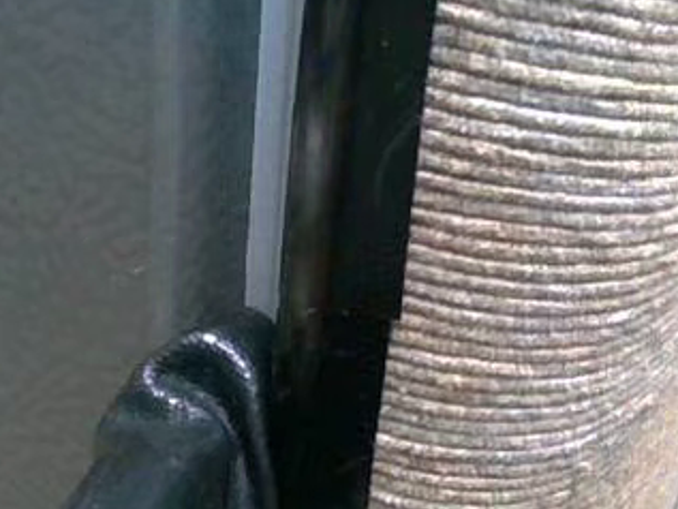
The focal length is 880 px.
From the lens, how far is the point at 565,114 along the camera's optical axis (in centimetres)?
7.6

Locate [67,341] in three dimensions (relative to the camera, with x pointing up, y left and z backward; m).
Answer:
(-0.010, 0.032, -0.105)

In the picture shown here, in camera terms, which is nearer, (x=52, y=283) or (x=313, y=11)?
(x=313, y=11)

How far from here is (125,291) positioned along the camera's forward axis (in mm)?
101

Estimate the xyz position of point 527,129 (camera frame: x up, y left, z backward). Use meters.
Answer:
(0.011, -0.017, -0.077)

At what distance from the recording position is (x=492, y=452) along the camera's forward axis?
91 mm

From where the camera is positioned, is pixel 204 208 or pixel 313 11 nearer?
pixel 313 11

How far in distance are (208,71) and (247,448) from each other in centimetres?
3.8

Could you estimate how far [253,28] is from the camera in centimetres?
8.6

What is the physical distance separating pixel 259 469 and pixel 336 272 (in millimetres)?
21

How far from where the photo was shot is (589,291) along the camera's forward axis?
0.085 m

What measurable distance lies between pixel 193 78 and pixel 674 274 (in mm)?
54

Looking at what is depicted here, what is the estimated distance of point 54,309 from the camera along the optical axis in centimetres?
10.5

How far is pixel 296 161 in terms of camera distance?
0.080 m

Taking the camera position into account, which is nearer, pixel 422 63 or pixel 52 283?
pixel 422 63

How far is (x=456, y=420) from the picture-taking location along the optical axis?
8.8cm

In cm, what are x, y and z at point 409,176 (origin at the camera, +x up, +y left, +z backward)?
(0.7, -0.6, -7.6)

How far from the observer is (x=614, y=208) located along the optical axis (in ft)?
0.266

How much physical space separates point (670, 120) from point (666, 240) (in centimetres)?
1.3

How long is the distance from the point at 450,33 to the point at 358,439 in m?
0.038
